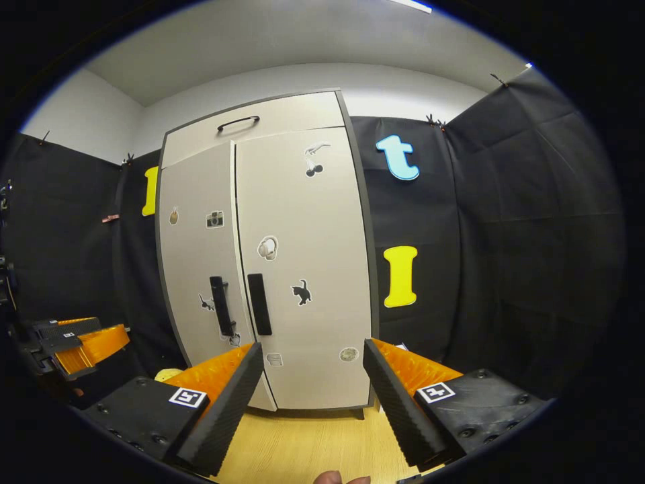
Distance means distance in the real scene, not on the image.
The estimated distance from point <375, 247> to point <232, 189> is 29.1 in.
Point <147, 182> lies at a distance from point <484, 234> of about 68.9 in.
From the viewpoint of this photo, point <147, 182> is 33.5 in away.
